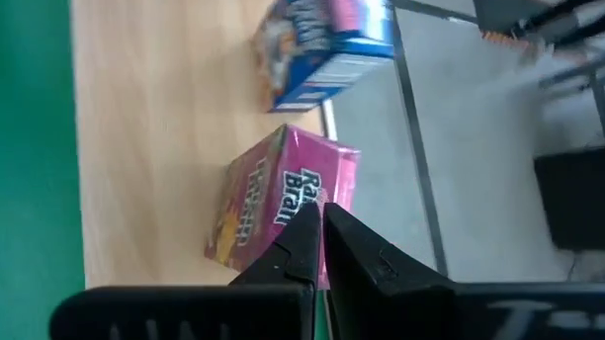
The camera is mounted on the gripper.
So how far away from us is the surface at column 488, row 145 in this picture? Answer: 1.89 m
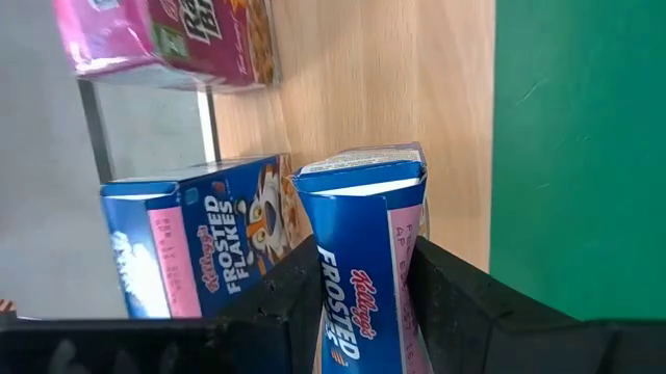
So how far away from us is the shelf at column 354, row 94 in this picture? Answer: 0.23 m
